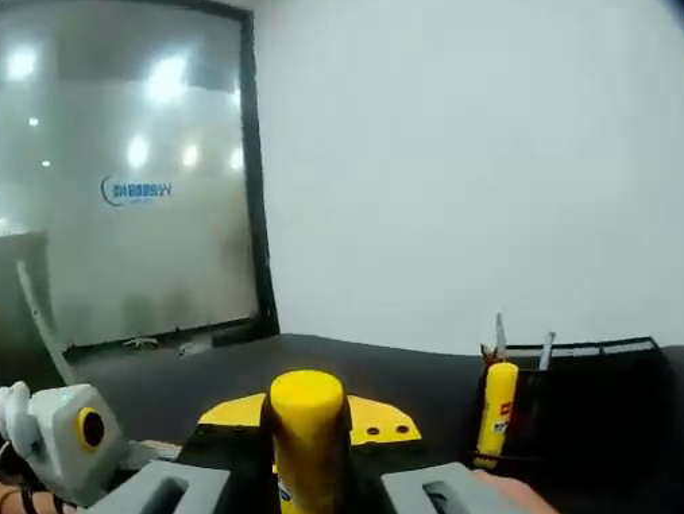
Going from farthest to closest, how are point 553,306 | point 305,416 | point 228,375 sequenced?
point 228,375, point 553,306, point 305,416

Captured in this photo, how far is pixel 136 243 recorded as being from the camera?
0.697 m

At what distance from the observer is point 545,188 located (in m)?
0.423

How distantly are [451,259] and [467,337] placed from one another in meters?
0.170

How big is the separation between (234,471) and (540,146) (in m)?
0.607

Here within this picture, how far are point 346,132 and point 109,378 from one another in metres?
0.908

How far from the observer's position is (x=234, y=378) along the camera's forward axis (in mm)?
544

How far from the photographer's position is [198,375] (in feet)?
1.844

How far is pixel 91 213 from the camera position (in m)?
0.586

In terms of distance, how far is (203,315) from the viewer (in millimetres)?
843

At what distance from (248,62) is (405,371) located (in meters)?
1.307

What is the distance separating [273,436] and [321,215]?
0.743 m

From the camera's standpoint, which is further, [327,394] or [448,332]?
[448,332]

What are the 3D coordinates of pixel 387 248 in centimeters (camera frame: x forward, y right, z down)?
(67.5, 10.9, -2.0)

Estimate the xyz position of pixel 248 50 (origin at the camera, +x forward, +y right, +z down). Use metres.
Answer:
(1.009, -0.396, -0.957)

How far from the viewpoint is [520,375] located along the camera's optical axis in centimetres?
22.9

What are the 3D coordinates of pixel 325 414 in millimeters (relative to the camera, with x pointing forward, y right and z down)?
(95, -5, 59)

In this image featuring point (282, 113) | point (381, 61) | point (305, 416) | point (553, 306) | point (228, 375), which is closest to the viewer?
point (305, 416)

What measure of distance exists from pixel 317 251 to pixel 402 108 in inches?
18.26

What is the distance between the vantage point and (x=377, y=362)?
1.937ft

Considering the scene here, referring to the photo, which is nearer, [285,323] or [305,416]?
[305,416]

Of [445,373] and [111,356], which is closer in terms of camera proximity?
[445,373]

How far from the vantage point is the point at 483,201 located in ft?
1.685
